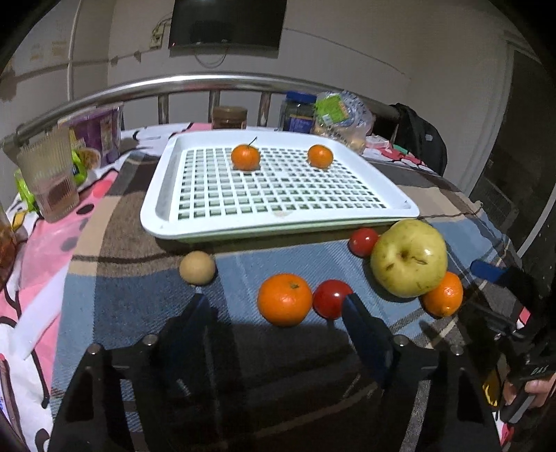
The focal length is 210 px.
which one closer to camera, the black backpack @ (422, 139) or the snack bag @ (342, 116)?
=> the snack bag
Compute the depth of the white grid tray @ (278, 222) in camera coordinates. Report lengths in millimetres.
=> 166 millimetres
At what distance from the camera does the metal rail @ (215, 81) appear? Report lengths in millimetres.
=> 428 millimetres
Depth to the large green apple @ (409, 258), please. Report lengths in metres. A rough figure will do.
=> 0.14 metres
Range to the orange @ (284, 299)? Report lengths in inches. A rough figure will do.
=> 5 inches
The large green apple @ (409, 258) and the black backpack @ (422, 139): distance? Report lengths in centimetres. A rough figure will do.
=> 82 centimetres
